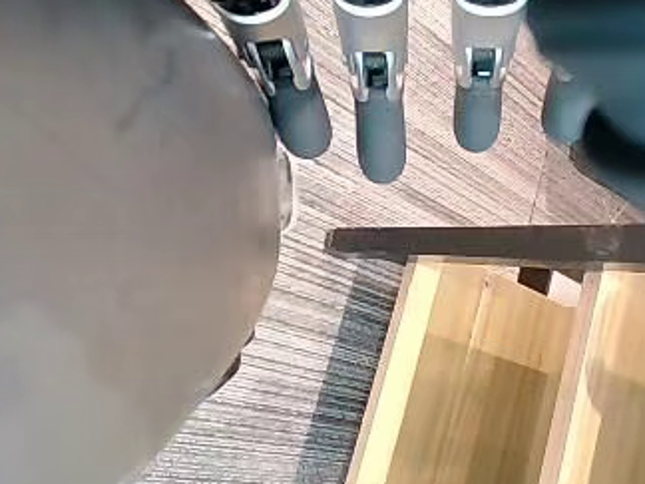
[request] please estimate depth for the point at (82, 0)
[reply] approx. 6.9 centimetres
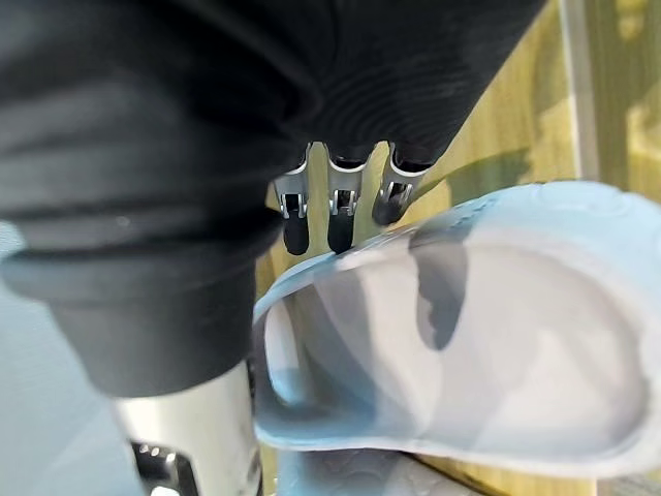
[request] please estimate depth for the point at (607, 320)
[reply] approx. 10.8 centimetres
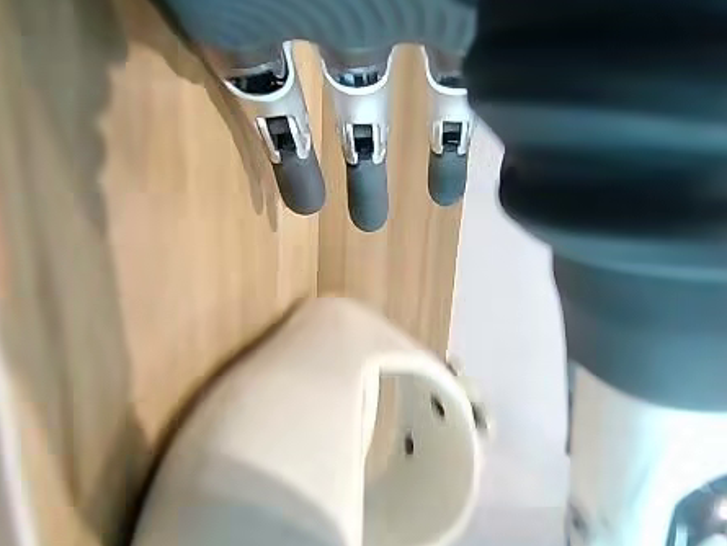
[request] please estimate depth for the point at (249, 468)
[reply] approx. 8.6 centimetres
